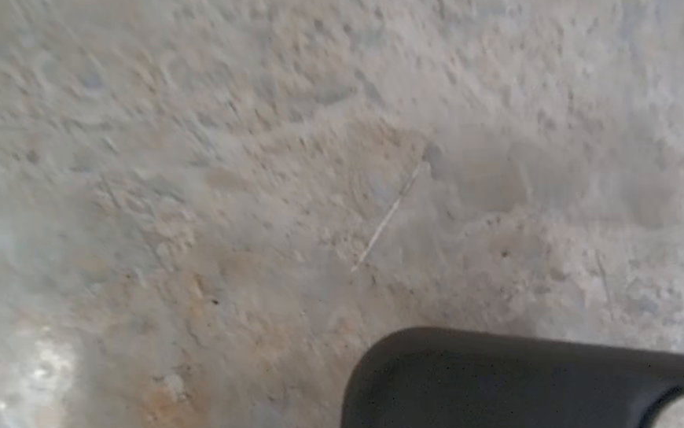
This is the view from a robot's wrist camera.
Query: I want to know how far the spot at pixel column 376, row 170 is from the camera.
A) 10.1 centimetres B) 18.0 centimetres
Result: A) 10.1 centimetres
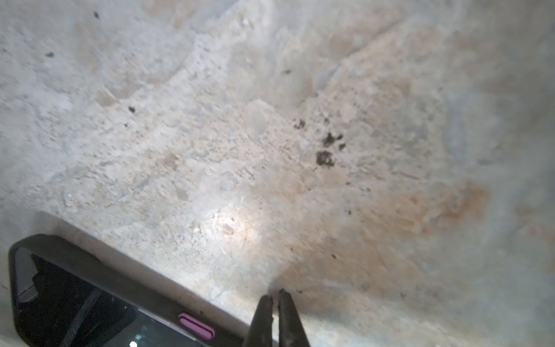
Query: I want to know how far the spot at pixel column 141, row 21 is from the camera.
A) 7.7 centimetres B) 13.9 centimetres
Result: A) 7.7 centimetres
